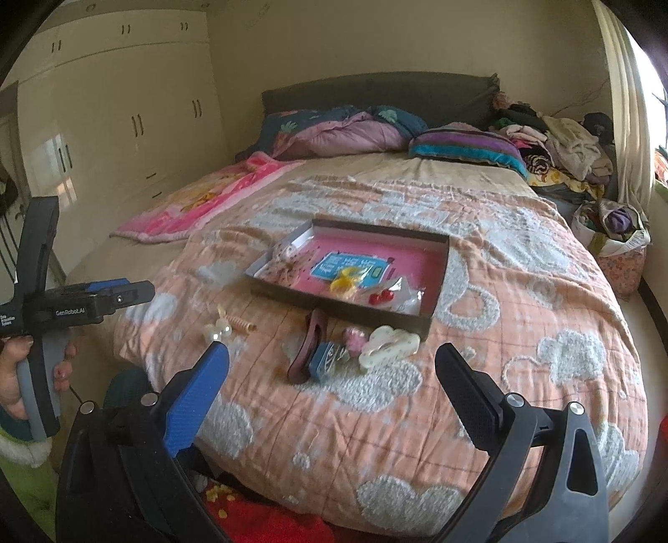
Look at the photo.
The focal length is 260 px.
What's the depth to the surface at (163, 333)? 37.8 cm
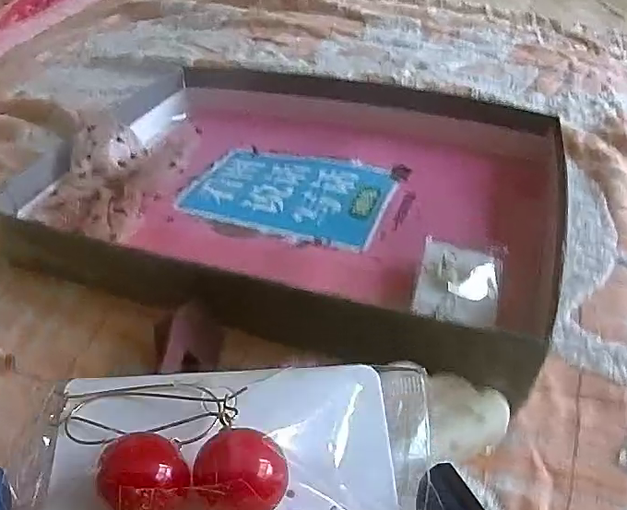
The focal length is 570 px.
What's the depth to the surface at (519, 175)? 36.3 cm
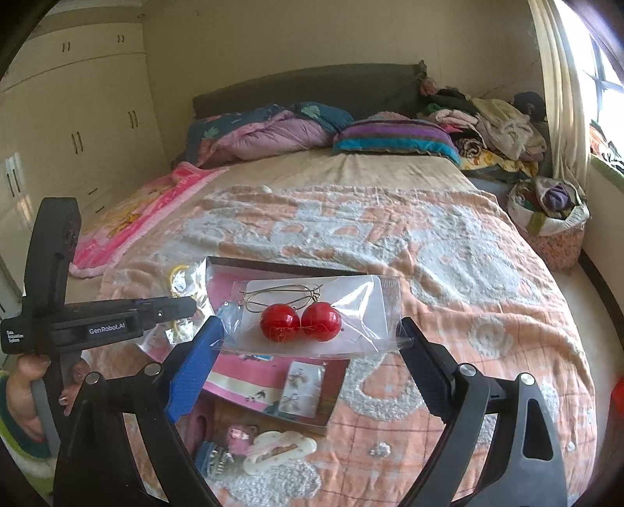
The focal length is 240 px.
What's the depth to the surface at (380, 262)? 40.7 cm
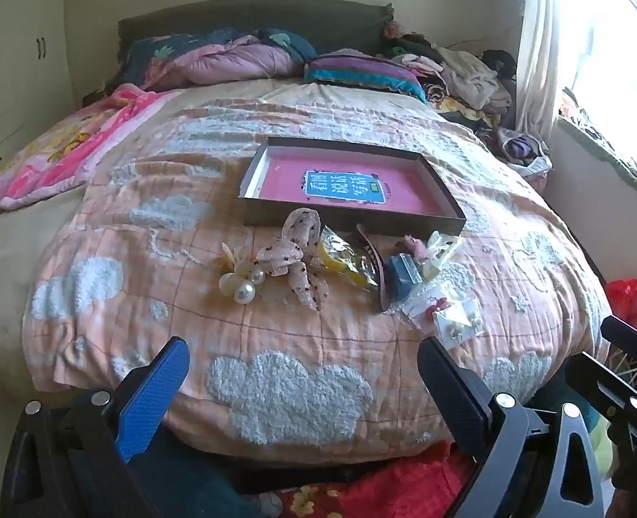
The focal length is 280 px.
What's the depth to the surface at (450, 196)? 39.0 cm
